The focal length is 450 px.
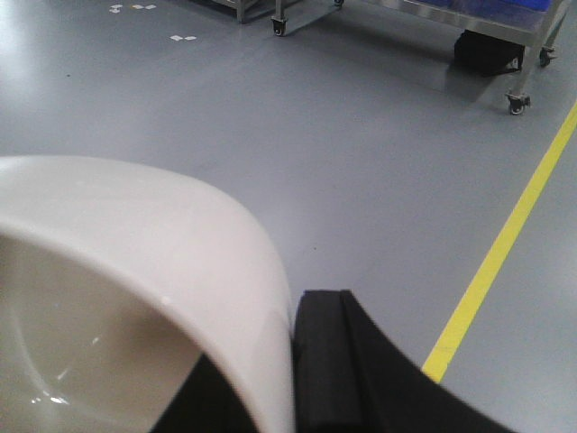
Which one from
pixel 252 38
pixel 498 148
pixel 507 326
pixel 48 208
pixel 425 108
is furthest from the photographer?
pixel 252 38

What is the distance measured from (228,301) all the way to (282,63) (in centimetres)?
237.4

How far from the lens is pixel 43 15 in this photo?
265.9cm

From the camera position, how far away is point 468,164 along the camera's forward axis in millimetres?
1784

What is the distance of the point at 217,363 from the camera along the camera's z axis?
8.7 centimetres

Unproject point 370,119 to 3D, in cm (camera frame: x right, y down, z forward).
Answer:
(38.0, -36.9, 199.4)

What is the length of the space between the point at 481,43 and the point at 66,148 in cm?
202.3

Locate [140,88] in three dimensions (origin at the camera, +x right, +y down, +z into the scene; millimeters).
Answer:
(-685, -530, 2098)

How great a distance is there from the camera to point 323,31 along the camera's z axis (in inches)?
105.70

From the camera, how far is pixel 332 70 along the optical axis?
7.603ft

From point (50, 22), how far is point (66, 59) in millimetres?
516

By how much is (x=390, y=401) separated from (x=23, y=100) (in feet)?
7.509

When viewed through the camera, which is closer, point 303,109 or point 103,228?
point 103,228

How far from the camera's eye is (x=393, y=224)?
4.996ft

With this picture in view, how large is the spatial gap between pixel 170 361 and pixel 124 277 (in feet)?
0.290

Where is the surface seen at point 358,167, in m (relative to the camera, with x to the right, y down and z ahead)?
(0.283, -0.135, 1.740)

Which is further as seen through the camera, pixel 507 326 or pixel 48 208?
pixel 507 326

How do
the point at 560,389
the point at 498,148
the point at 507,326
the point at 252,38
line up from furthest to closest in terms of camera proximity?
1. the point at 252,38
2. the point at 498,148
3. the point at 507,326
4. the point at 560,389

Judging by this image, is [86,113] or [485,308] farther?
[86,113]

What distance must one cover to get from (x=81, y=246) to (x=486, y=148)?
6.554 feet

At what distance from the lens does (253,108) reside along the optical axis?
2018mm

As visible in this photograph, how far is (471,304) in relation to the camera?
129.8 centimetres

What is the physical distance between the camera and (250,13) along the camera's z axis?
111.52 inches
